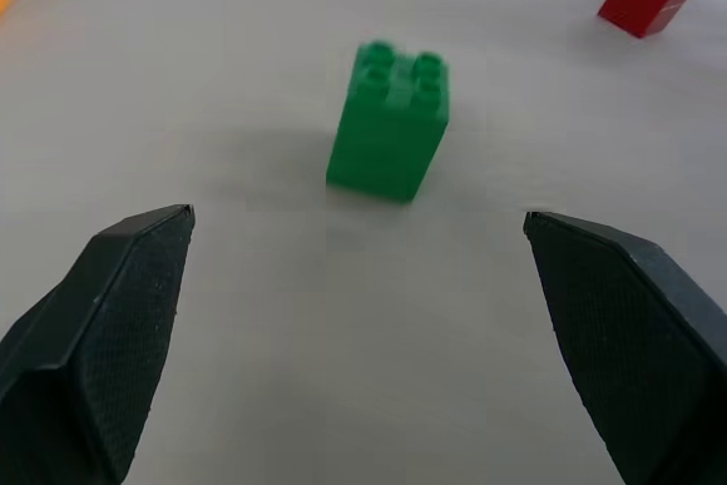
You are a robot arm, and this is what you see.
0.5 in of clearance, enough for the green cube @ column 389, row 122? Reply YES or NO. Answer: NO
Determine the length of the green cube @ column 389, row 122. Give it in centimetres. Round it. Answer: about 5 cm
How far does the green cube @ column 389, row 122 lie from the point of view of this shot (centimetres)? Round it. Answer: about 14 cm
